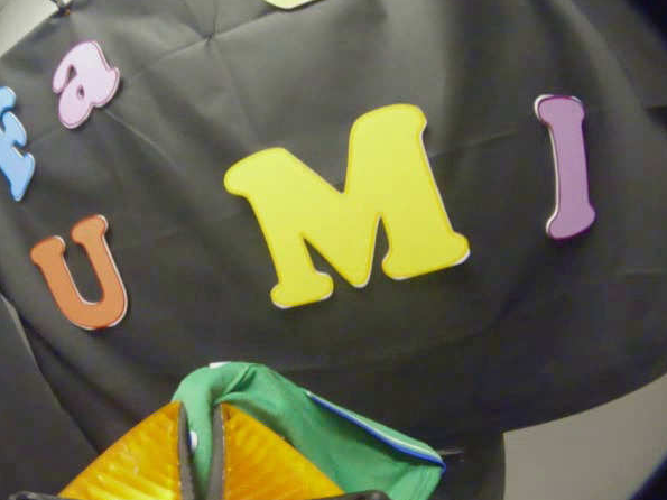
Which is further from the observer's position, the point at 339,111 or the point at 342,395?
the point at 342,395

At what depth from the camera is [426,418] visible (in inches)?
28.32

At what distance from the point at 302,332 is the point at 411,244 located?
0.28 metres

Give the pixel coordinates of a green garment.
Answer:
(341, 435)

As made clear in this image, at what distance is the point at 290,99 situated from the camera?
54.7cm

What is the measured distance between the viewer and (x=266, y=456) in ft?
0.33

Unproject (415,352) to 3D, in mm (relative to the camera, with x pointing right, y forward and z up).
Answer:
(173, 671, -220)

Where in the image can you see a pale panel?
(589,470)

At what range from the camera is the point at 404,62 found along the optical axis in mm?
510

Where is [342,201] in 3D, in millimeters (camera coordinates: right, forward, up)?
(17, 591, 90)

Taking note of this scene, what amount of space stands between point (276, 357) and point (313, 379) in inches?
3.83

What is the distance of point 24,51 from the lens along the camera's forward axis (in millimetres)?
574

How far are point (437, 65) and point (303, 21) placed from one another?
0.24 meters

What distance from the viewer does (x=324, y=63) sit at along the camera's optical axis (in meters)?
0.52

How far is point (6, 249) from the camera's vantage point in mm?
698

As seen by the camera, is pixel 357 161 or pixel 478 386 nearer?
pixel 357 161

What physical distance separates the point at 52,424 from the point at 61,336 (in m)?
0.33

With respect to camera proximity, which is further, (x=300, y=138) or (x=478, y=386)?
(x=478, y=386)

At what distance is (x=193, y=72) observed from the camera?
0.54 metres
